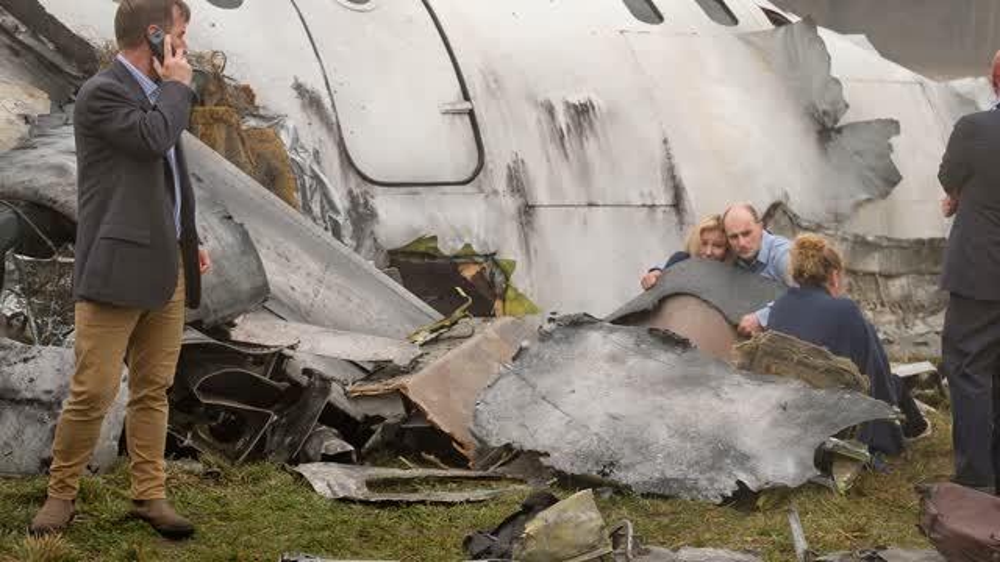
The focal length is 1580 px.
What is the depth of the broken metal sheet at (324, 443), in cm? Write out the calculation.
Edges: (298, 456), (356, 456)
Real span ≈ 27.3 cm
Span in the image = 356 - 298 = 58 px
Depth = focal length * real span / span in the image = 1580 * 27.3 / 58 = 743.7 cm
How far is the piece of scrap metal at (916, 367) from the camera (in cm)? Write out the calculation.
Edges: (890, 370), (936, 367)
Real span ≈ 29.7 cm
Span in the image = sqrt((936 - 890)^2 + (370 - 367)^2) = 46 px
Depth = focal length * real span / span in the image = 1580 * 29.7 / 46 = 1020.1 cm
